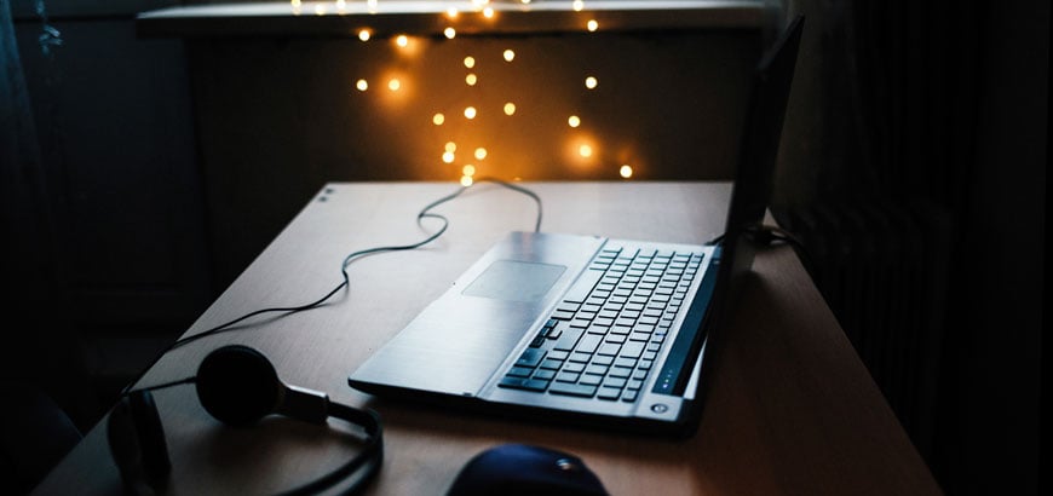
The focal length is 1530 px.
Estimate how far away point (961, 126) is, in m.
1.865
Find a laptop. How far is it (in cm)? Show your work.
Pixel: (592, 311)
Edges: (378, 394), (770, 191)
Span in pixels = √((770 - 378)² + (394 - 191)²) = 441 px
True span ≈ 36.7 cm
Distance = focal length · true span / span in pixels = 1530 · 36.7 / 441 = 127.3 cm
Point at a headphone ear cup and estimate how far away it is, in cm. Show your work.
Pixel: (237, 385)
Edges: (197, 368), (280, 403)
Span in pixels = √((280 - 197)² + (403 - 368)²) = 90 px
True span ≈ 6.9 cm
Distance = focal length · true span / span in pixels = 1530 · 6.9 / 90 = 117.3 cm
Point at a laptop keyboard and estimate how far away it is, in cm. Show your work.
Pixel: (609, 326)
Edges: (534, 391), (701, 253)
Span in pixels = √((701 - 534)² + (391 - 253)²) = 217 px
True span ≈ 18.4 cm
Distance = focal length · true span / span in pixels = 1530 · 18.4 / 217 = 129.7 cm
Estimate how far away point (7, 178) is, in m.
1.936
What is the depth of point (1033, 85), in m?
1.732
